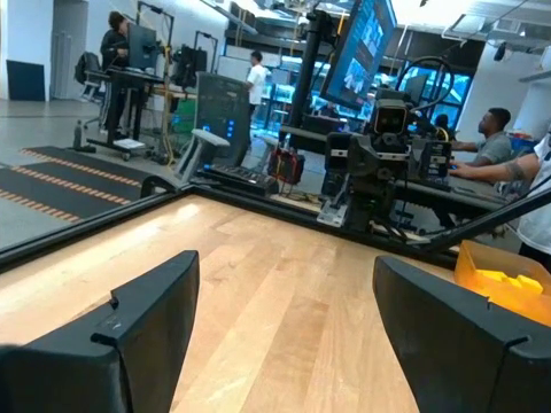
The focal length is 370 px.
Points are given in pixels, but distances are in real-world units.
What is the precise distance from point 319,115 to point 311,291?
3.260 ft

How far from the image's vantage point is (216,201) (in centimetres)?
80.8

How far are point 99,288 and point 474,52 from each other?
5925 millimetres

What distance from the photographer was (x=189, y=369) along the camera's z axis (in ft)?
1.073

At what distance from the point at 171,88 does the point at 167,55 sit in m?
0.534

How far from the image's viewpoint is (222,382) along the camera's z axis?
0.322 m

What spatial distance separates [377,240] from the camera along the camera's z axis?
0.741m

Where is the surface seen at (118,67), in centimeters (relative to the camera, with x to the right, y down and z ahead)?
(-162.5, -144.6, 377.5)

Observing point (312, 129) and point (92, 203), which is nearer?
point (312, 129)

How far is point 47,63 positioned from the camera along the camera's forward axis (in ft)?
17.517

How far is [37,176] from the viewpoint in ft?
9.838

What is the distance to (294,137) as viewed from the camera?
132.4cm

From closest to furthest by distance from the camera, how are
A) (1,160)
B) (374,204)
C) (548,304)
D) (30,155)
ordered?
(548,304) → (374,204) → (1,160) → (30,155)

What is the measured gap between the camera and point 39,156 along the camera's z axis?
3.497m

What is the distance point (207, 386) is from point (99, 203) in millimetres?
2772

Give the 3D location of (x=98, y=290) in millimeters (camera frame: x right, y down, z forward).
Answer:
(-199, 95, 406)

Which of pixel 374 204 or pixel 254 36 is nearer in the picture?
pixel 374 204
